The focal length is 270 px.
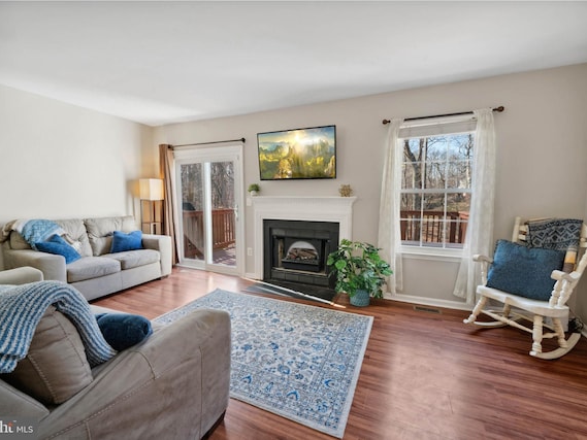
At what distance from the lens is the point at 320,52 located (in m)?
2.22

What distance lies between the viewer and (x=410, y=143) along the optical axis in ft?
9.87

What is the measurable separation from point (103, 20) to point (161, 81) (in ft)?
3.22

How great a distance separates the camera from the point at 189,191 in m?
4.48

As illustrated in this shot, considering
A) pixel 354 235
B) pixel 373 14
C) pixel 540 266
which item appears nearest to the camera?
pixel 373 14

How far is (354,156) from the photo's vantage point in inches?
126

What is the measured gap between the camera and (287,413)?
149 centimetres

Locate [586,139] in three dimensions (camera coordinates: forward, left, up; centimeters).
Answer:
(237, -263, 72)

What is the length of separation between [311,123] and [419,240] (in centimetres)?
195

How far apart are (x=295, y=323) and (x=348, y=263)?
0.91 meters

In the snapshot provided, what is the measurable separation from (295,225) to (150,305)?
6.35 ft

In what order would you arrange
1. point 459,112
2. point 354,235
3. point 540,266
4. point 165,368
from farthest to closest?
point 354,235
point 459,112
point 540,266
point 165,368

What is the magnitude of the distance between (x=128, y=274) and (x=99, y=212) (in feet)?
4.10

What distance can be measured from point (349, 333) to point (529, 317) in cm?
165

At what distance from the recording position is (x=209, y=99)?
3267 mm

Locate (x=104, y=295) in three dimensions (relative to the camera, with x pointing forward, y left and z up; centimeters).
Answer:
(314, 220, -88)

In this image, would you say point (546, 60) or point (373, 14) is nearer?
point (373, 14)

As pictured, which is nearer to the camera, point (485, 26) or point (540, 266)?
point (485, 26)

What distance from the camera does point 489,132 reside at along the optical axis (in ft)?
8.42

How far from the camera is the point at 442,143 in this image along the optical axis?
9.48 feet

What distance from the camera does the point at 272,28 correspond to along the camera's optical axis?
1916 mm

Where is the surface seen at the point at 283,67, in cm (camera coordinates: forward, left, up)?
(248, 9, 142)

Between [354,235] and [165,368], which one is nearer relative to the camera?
[165,368]
